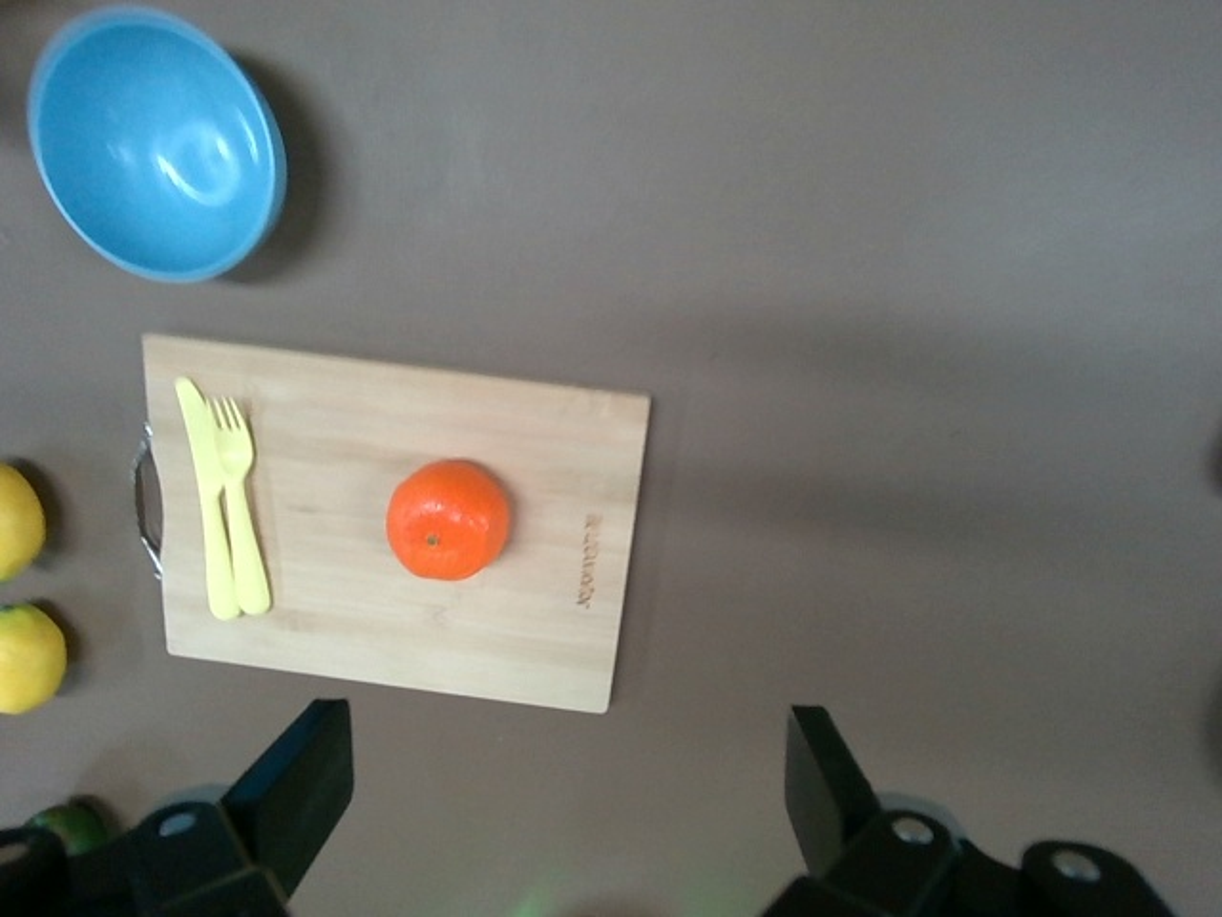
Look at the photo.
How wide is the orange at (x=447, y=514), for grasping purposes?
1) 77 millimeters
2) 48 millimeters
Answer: 1
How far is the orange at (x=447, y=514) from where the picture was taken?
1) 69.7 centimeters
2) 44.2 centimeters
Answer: 2
